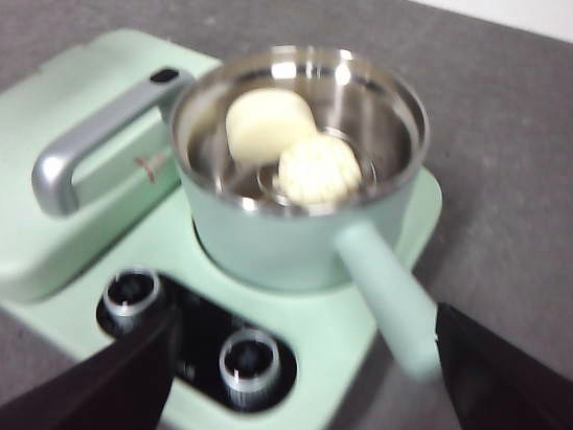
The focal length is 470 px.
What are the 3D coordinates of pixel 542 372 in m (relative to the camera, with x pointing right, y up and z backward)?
(0.047, -0.029, -0.085)

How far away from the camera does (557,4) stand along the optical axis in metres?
0.587

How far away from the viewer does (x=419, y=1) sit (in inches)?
26.96

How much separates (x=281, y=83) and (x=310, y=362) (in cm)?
19.1

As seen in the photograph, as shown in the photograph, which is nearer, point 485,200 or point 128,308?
point 128,308

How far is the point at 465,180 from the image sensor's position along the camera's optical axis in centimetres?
44.7

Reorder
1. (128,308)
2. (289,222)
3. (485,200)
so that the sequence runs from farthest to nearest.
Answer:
(485,200) → (128,308) → (289,222)

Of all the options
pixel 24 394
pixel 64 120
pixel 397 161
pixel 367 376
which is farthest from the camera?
pixel 64 120

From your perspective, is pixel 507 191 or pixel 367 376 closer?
pixel 367 376

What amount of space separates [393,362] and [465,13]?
0.540 metres

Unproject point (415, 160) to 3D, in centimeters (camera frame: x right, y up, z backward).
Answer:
(7.3, 3.1, -26.3)

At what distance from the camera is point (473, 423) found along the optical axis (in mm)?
100

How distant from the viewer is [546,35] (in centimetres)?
61.6

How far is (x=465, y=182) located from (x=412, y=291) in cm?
25.0

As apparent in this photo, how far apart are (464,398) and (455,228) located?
32.6 centimetres

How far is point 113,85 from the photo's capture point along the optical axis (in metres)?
0.400

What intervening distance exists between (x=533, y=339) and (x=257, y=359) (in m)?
0.214

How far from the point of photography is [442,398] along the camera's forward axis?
1.040 feet

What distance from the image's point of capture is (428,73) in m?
0.563

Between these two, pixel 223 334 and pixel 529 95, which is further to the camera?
pixel 529 95

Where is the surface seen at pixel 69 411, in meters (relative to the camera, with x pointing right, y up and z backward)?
(-0.034, -0.031, -0.077)

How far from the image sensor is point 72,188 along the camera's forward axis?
299 millimetres

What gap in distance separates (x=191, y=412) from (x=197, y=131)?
16.5 cm
